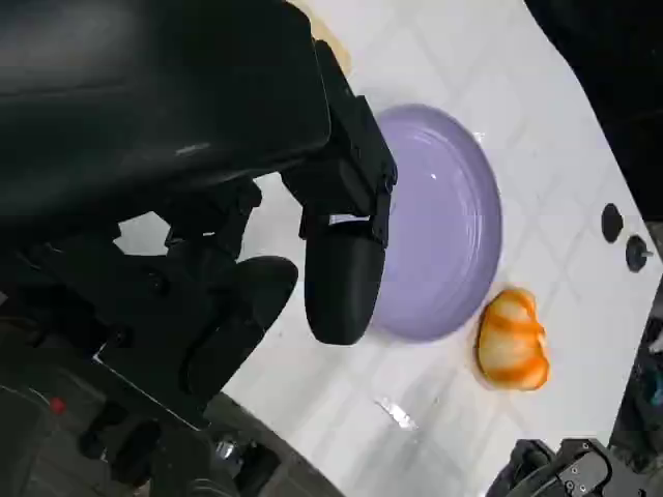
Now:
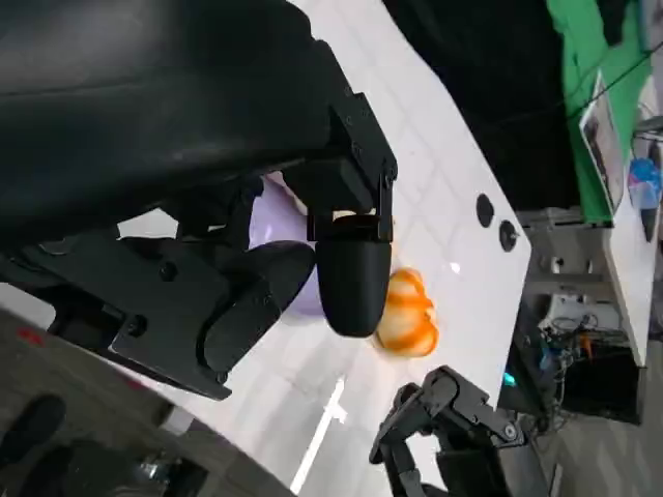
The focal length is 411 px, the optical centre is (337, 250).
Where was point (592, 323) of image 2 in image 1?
out of view
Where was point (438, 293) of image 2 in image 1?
[550, 317]
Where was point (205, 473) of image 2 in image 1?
[277, 460]
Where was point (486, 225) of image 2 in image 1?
[611, 240]
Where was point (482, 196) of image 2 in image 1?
[609, 206]
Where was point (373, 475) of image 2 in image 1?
out of view
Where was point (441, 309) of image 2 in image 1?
[552, 335]
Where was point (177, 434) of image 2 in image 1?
[254, 417]
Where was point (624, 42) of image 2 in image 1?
out of view
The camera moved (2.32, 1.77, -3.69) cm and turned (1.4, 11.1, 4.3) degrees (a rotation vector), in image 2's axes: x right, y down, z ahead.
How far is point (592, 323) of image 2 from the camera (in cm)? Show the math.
Match in image 1: out of view, so can't triangulate
Depth ≈ 228.9 cm
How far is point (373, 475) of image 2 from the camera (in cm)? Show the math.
Match in image 1: out of view, so can't triangulate
Depth ≈ 45.0 cm
